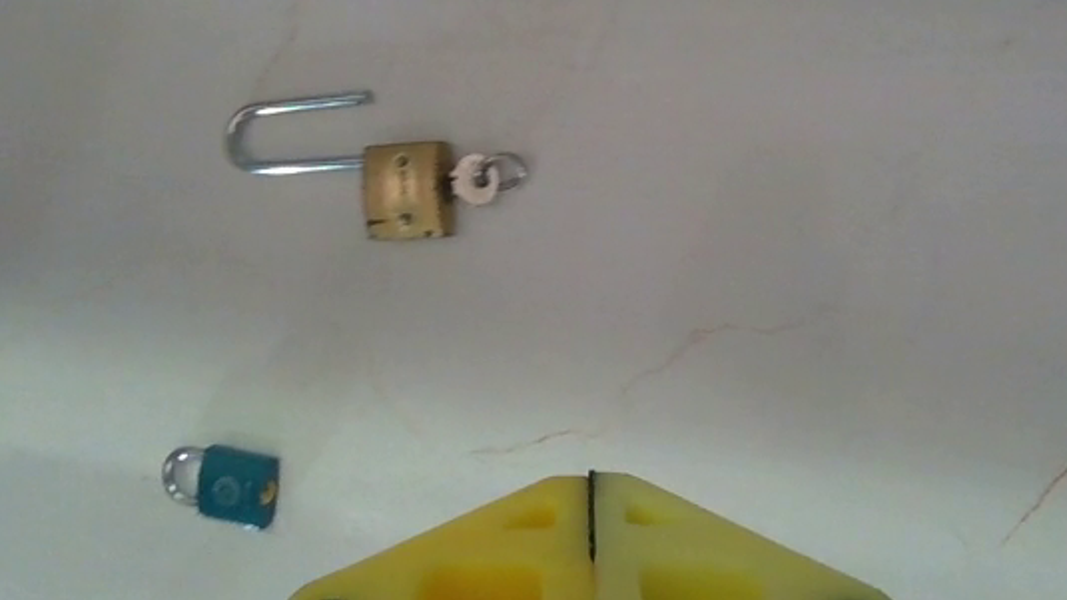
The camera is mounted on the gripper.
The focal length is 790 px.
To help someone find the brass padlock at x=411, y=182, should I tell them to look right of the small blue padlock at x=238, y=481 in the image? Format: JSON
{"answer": "yes"}
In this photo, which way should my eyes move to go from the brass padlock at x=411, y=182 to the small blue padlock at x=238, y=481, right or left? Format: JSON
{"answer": "left"}
